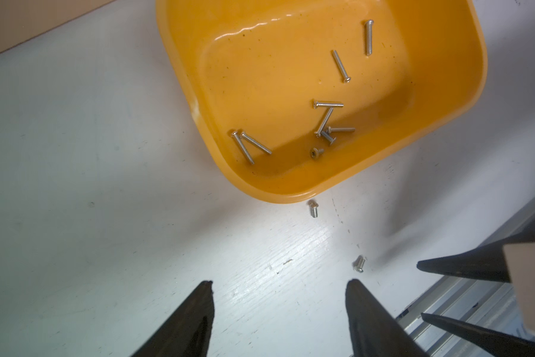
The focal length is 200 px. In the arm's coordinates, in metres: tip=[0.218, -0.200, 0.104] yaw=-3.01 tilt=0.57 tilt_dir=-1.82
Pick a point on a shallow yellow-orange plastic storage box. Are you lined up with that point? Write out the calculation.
Shallow yellow-orange plastic storage box: at (248, 51)
Spot straight below the gripper: (258, 239)
Offset right in the image ≈ -0.011 m
Offset up in the image ≈ 0.165 m
Image right, in the arm's axes = (cos(yaw), sin(yaw)) = (cos(-3.01), sin(-3.01)) = (-0.991, -0.131)
Image up, in the arm's axes = (-sin(yaw), cos(yaw)) = (0.131, -0.991)
Move = offset right * image right + offset up * image up = -0.011 * (-0.991, -0.131) + 0.165 * (0.131, -0.991) = (0.033, -0.162) m
Target = tip + move = (0.218, -0.200) + (0.033, -0.162) = (0.251, -0.362) m
Length of the move = sqrt(0.033^2 + (-0.162)^2) = 0.165 m
Lined up (within 0.02 m)? 0.165 >= 0.02, so no
